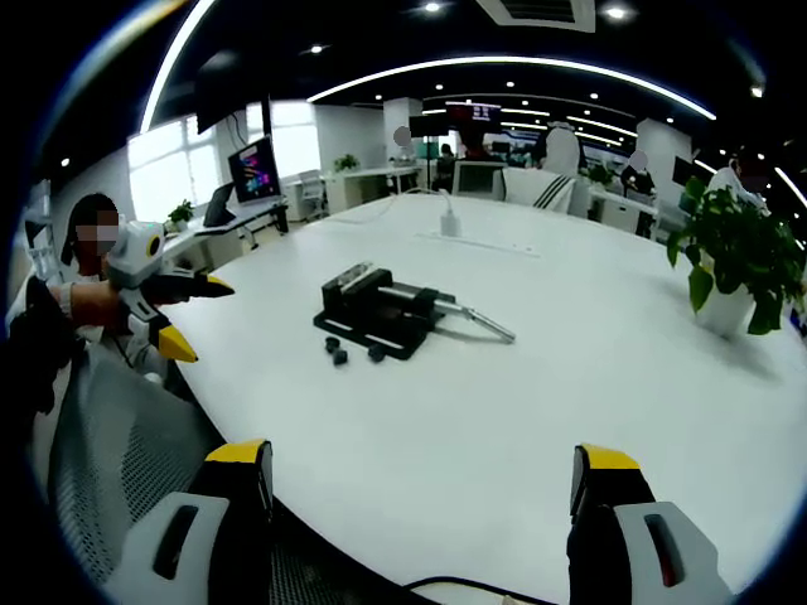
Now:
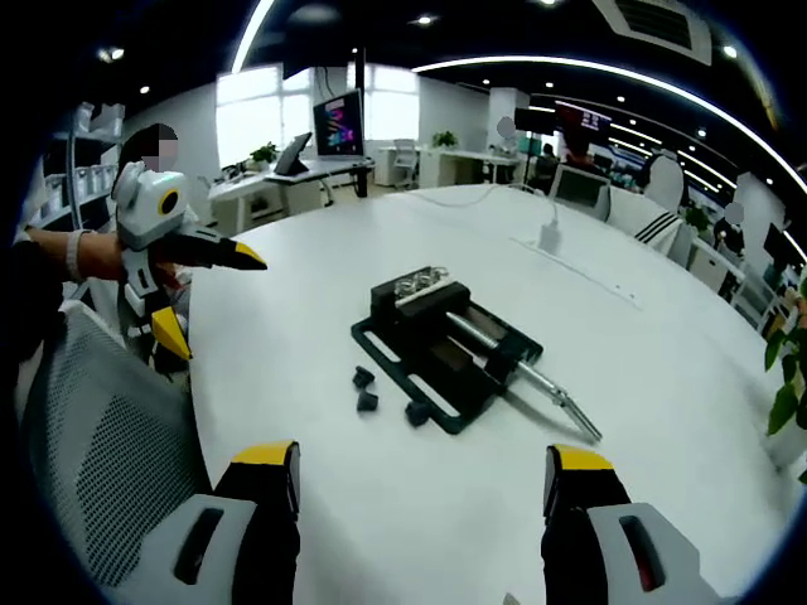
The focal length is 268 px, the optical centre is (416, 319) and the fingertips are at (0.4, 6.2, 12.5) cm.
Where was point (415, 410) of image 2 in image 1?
[374, 352]
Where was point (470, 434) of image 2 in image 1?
[416, 357]
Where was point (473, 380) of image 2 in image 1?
[407, 324]
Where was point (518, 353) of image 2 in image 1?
[433, 295]
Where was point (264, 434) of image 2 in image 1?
[267, 400]
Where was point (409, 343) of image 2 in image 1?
[356, 315]
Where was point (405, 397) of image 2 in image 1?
[364, 347]
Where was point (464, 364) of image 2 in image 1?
[398, 315]
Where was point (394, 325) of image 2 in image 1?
[343, 307]
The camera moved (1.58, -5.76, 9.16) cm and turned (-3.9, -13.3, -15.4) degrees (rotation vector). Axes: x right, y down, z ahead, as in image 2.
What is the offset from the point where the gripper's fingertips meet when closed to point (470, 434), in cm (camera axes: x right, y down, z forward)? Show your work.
In image 1: (416, 357)
Lens distortion: too large to triangulate
Depth by eye ~ 18.4 cm
Right of the camera ~ 4.1 cm
Down from the camera ~ 8.6 cm
From the fingertips = (right, down, depth) - fingertips = (4.1, 8.6, 18.4) - (0.4, 6.2, 12.5) = (3.7, 2.4, 5.9) cm
Between the fingers? no
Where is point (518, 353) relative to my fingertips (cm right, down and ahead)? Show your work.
In image 1: (433, 295)
Lens distortion: small
Corrected for the turn = (433, 295) rotated by (3.9, 13.3, 15.4) degrees = (506, 289)
Parallax in y = 289 - 353 = -64 px
Pixels from centre = 289 - 319 = -30 px
Depth = (focal length * move down - pixels from centre * move ahead) / parallax = (268 * (-5.76) - (-30) * 9.16) / (-64) = (-1543.68 - (-274.8)) / (-64) = -1268.88 / (-64) = 19.8 cm
Right of the camera ~ 8.0 cm
Down from the camera ~ 2.7 cm
From the fingertips = (right, down, depth) - fingertips = (8.0, 2.7, 19.8) - (0.4, 6.2, 12.5) = (7.6, -3.5, 7.3) cm
Between the fingers? no
